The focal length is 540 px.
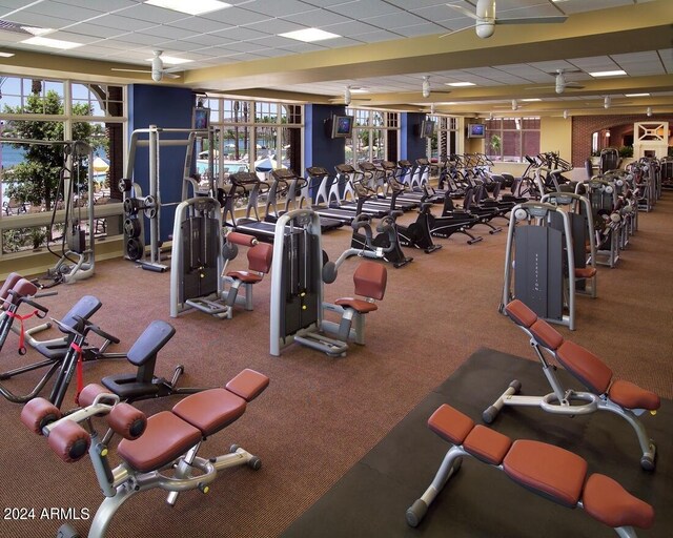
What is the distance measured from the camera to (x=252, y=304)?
5.41 meters

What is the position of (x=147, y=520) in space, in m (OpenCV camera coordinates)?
(-0.82, 1.09, 2.35)

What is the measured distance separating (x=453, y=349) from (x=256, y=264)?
1936 mm

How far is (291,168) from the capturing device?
1167cm

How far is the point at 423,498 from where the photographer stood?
7.93 feet

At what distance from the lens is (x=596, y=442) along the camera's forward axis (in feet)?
9.74

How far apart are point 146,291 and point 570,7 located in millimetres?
4847

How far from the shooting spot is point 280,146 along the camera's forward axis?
1130 centimetres

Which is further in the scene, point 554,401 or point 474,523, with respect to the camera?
point 554,401

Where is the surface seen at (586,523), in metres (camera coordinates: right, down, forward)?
(1.09, 1.11, 2.35)

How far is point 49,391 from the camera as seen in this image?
3.50 m

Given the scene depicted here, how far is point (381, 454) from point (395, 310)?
2.53m

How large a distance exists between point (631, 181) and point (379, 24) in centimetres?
611

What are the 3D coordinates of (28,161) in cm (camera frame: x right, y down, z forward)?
(-394, -138, 692)

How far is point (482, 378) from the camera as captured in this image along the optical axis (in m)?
3.75

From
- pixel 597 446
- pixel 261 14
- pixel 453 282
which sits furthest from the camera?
pixel 453 282

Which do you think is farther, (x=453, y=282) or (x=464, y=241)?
(x=464, y=241)

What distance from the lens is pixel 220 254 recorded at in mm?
5320

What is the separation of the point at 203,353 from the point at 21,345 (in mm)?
1257

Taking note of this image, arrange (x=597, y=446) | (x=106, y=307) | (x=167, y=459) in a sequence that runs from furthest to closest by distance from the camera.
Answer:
1. (x=106, y=307)
2. (x=597, y=446)
3. (x=167, y=459)

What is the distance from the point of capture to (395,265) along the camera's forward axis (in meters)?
7.02

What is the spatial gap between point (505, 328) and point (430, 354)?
3.14 feet

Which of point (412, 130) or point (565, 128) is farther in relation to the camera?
point (565, 128)
